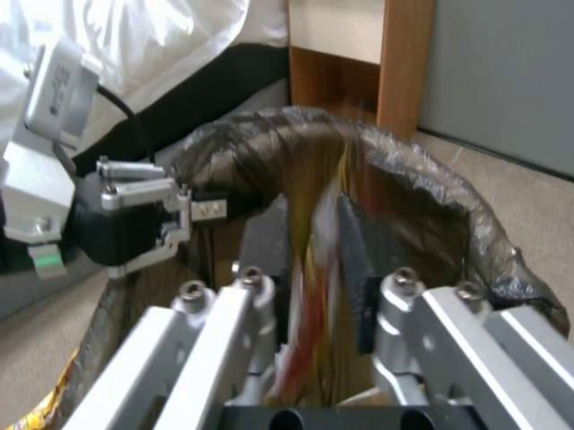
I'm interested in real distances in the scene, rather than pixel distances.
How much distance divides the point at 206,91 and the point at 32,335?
0.679m

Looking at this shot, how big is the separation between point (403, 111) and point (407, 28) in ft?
0.773

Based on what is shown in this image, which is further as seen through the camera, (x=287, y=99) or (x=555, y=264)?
(x=287, y=99)

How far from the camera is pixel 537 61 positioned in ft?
2.944

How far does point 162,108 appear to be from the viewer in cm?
82.9

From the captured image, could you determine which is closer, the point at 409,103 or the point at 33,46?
the point at 33,46

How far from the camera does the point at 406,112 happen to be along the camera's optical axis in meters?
1.128

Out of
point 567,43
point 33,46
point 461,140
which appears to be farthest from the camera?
point 461,140

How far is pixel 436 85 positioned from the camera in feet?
3.729

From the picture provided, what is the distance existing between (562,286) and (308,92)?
3.156 feet

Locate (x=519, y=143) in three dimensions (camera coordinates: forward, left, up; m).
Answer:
(1.028, -0.840, 0.195)

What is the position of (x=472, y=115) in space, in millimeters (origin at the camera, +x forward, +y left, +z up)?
(1094, -713, 287)

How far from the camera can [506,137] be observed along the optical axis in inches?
41.31

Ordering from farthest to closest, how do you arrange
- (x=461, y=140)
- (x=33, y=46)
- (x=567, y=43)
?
(x=461, y=140)
(x=567, y=43)
(x=33, y=46)

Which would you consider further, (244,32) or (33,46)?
(244,32)

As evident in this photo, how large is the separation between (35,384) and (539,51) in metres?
1.522

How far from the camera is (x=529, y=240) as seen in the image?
2.629 feet

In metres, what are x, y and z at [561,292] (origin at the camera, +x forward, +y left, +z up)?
(0.680, -0.658, -0.139)

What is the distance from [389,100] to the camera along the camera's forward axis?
99.0 centimetres

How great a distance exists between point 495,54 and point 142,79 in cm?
110.9

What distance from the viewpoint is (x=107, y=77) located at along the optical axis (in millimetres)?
682

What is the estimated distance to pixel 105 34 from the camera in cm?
66.2

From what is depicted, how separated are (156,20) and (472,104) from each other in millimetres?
1089
